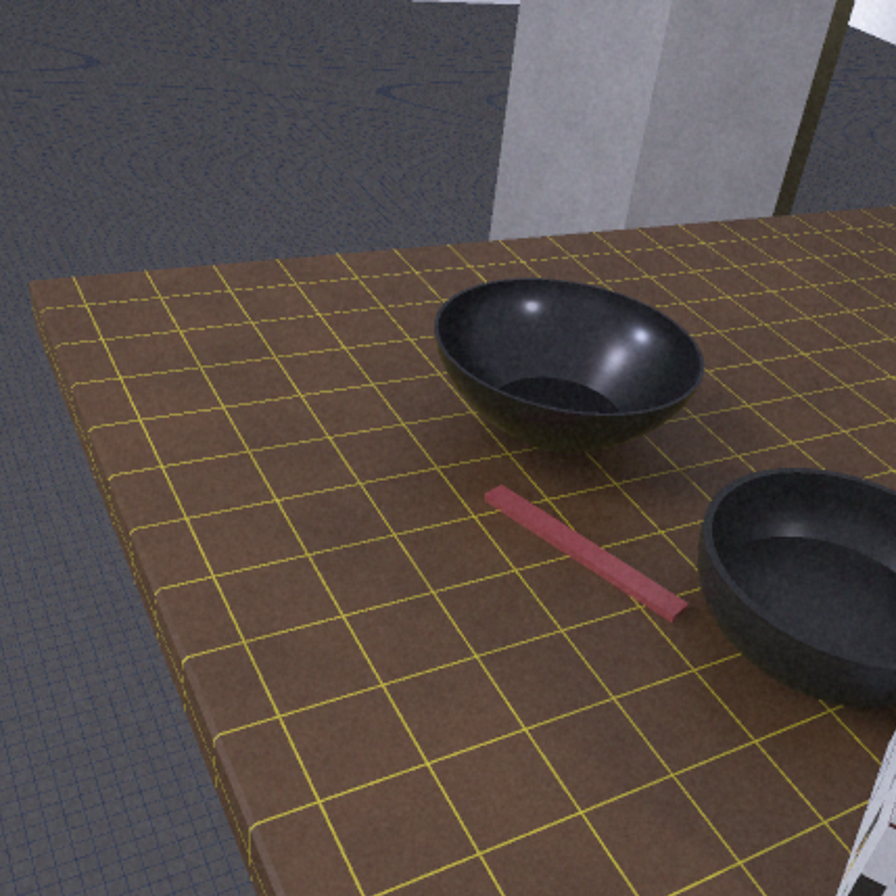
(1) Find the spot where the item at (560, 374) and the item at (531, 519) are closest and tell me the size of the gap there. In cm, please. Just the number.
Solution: 2.4
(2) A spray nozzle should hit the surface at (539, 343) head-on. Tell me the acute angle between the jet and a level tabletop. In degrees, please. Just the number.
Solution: 45
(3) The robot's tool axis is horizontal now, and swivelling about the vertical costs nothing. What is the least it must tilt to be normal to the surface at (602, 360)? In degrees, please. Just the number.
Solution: 46
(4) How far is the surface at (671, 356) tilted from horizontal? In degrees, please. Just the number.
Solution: 62
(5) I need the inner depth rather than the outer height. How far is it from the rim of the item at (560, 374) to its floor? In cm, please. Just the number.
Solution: 4.0
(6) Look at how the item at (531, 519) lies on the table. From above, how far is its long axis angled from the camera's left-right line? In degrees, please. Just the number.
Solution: 44
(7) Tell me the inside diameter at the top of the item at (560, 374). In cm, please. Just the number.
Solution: 12.3
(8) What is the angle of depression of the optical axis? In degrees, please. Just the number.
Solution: 34
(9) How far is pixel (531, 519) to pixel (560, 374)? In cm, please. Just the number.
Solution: 12.0
